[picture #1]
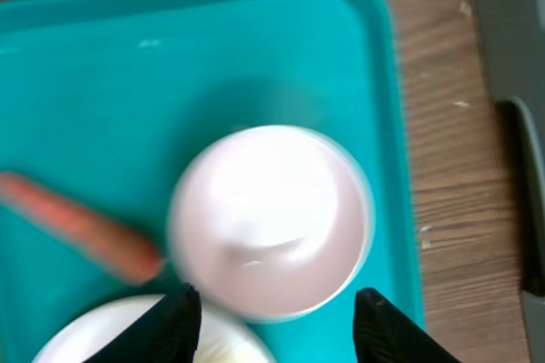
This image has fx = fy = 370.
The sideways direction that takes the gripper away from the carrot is right.
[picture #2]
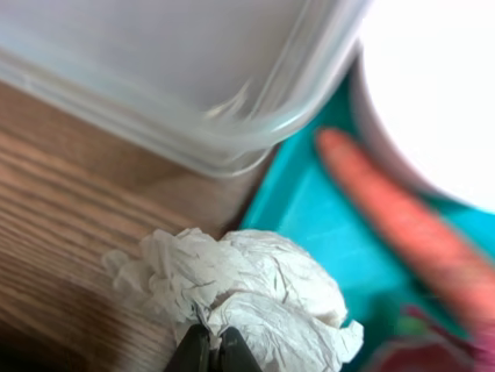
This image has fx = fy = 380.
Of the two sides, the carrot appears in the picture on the right.
